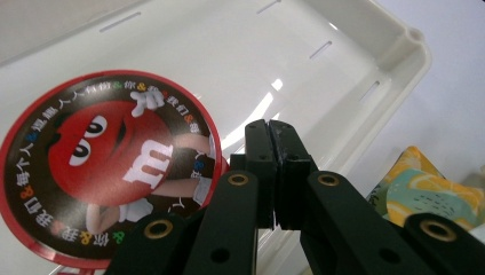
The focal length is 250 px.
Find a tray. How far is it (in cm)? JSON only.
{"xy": [313, 64], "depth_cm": 21.4}
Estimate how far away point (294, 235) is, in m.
0.15
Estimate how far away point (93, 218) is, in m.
0.07
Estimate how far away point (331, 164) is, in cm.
17.8
